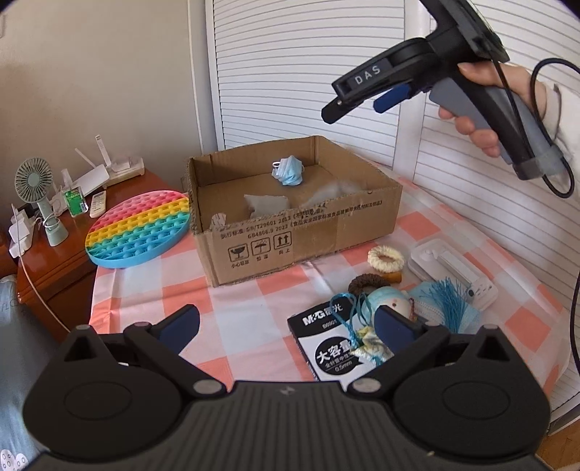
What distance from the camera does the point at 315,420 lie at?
0.047 m

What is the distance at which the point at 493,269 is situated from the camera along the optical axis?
0.292 m

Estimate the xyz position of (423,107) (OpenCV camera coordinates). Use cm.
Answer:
(26.0, -26.0, 42.0)

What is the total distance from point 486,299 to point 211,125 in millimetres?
1047

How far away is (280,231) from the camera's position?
0.281 meters

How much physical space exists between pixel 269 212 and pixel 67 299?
1.632 ft

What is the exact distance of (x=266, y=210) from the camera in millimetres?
350

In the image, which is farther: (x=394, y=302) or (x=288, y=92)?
(x=288, y=92)

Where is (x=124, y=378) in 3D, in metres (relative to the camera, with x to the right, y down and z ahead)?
(-0.042, 0.035, 0.054)

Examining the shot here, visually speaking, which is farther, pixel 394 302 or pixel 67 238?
pixel 67 238

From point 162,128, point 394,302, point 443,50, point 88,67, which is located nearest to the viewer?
point 443,50

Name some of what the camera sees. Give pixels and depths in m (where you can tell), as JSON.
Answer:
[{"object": "white plastic case", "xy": [453, 270], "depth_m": 0.270}, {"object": "grey cloth", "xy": [265, 205], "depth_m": 0.360}, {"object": "tassel", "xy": [446, 304], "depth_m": 0.219}, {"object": "open cardboard box", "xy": [308, 236], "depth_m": 0.300}, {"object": "fan", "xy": [36, 192]}, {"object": "round pale sachet", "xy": [390, 301]}]

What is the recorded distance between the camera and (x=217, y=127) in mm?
977

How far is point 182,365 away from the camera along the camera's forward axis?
70mm

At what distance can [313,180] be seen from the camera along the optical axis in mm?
466

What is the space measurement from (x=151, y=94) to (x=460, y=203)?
0.978m

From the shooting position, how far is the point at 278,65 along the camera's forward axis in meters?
0.639

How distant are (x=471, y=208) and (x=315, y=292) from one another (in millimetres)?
392
